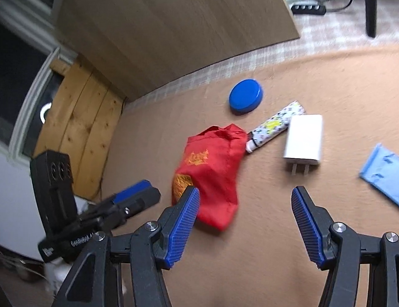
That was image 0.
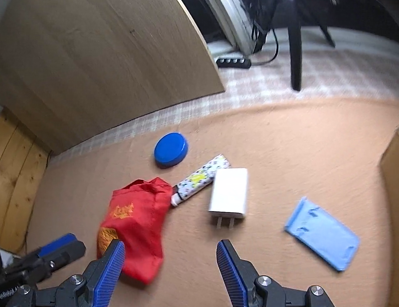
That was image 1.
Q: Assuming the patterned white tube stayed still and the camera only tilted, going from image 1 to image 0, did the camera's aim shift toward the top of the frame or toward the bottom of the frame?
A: Toward the bottom of the frame
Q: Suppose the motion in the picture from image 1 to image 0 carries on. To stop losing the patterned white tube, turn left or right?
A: Right
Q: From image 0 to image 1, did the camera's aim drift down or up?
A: Up
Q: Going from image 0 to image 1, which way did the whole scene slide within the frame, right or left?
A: Left
